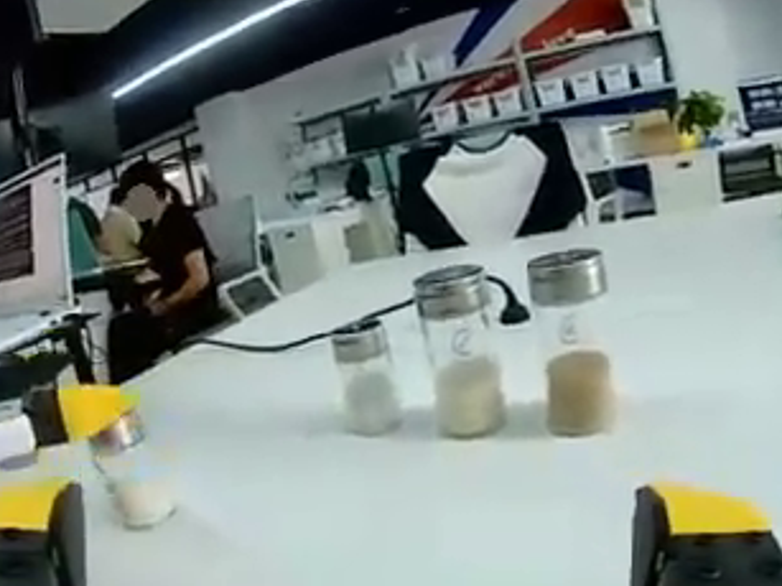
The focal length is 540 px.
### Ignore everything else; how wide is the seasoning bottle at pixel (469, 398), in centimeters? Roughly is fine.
Somewhere near 5 centimeters.

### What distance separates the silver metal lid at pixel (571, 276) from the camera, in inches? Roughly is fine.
Approximately 13 inches.

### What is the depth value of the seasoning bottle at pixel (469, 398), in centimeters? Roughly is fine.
Estimated at 37 centimeters.

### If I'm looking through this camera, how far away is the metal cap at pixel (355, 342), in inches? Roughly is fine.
Its depth is about 16 inches.

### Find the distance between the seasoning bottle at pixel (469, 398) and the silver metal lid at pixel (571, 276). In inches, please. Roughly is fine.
About 5 inches apart.

